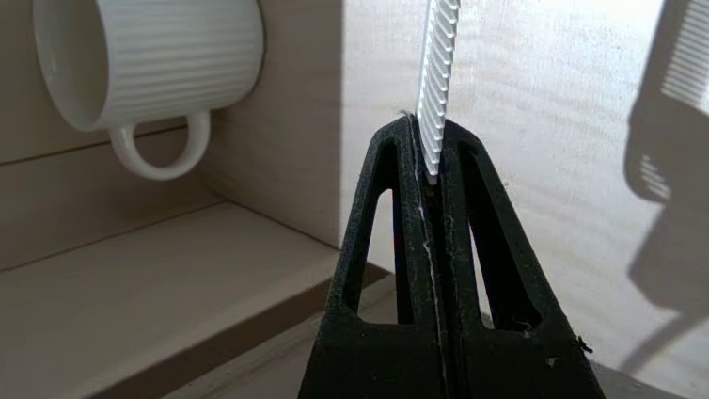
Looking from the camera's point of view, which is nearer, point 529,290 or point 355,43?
point 529,290

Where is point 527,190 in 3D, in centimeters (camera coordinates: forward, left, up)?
(25.9, -7.4, 0.4)

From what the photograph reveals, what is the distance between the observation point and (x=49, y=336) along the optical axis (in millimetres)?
275

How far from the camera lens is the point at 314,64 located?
330 mm

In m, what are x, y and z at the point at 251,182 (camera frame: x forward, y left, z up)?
(0.397, 0.065, 0.012)

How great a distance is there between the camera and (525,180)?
25.8 cm

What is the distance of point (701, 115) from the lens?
206 mm

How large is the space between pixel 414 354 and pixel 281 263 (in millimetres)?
263

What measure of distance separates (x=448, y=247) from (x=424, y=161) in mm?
26

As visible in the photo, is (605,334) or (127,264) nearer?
(605,334)

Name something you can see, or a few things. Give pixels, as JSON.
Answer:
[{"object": "slim white comb", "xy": [447, 0]}]

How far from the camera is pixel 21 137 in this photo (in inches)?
14.00

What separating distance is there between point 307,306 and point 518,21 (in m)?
0.173

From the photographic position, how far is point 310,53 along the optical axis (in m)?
0.330

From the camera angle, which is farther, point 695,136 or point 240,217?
point 240,217

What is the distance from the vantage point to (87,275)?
1.072 ft

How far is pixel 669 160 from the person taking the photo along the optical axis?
217mm
